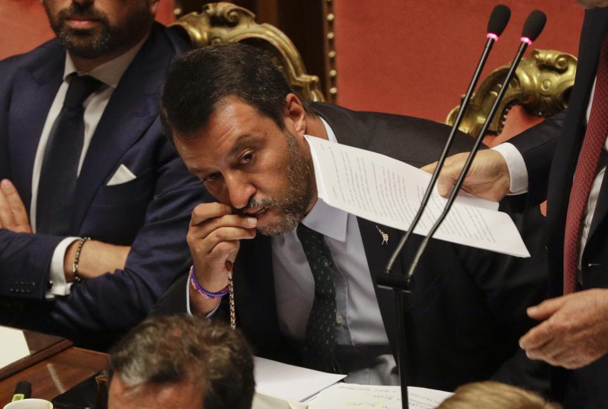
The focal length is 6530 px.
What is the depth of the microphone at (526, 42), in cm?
746.0
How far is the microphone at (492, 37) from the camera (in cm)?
747.5
